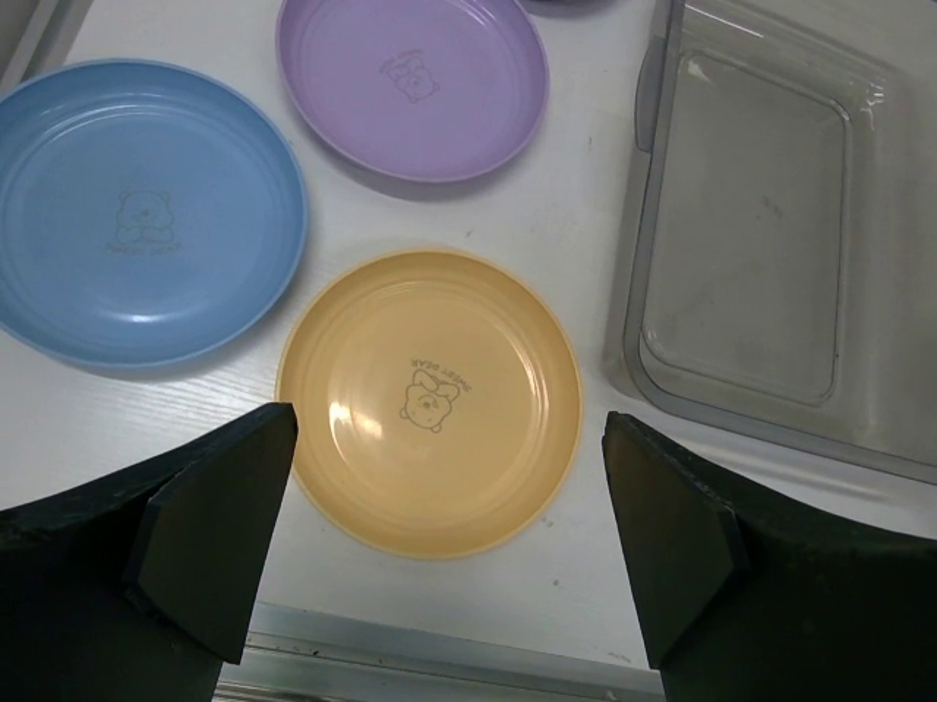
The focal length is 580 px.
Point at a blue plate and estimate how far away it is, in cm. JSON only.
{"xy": [154, 211], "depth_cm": 36.3}
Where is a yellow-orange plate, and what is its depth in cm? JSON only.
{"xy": [431, 376], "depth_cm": 38.7}
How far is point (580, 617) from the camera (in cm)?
38.6
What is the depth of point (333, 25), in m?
0.418
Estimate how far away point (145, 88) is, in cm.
36.7
